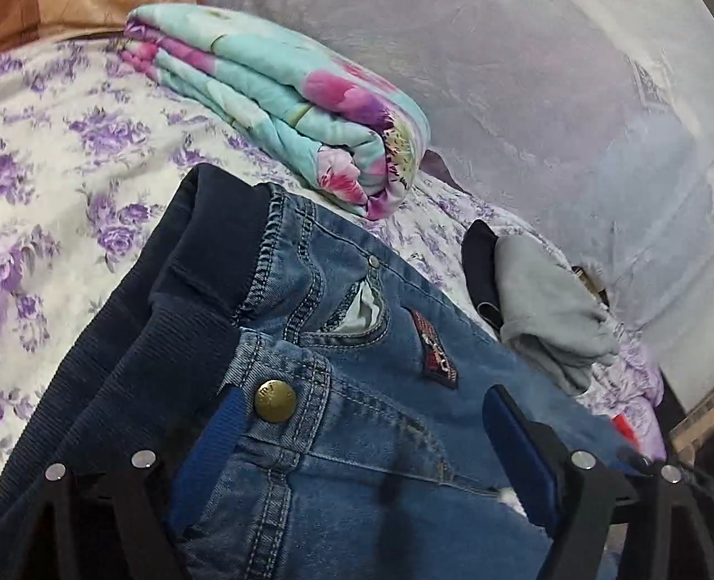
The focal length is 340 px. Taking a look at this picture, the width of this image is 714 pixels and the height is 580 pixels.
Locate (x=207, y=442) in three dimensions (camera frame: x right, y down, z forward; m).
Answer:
(-0.039, 0.040, 0.078)

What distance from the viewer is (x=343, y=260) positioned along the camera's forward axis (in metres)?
0.199

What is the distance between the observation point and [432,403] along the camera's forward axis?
7.49 inches

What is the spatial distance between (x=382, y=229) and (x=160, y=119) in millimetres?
237

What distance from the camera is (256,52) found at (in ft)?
0.965

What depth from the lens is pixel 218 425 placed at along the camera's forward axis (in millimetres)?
85

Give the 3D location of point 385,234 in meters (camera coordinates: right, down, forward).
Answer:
(0.029, -0.056, 0.343)

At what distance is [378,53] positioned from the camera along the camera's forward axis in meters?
0.590

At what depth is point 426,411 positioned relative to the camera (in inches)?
7.23

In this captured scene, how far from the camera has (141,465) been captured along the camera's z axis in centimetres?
6.1

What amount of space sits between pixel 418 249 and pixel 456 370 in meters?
0.216

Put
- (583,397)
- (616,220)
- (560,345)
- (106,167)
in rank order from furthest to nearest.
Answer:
1. (616,220)
2. (583,397)
3. (560,345)
4. (106,167)

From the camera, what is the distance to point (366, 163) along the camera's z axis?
1.067ft

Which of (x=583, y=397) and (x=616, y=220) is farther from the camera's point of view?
(x=616, y=220)

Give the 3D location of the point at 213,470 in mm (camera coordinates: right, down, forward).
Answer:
(-38, 48, 77)

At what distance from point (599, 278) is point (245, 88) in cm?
85.7

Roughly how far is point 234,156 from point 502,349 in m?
0.300

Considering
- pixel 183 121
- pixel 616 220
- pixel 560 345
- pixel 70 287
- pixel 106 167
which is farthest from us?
pixel 616 220

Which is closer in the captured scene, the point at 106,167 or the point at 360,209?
the point at 106,167

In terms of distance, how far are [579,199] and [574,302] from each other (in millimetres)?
356

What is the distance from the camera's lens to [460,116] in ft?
2.110

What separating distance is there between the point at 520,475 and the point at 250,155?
31.7 cm

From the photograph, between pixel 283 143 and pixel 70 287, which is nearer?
pixel 70 287
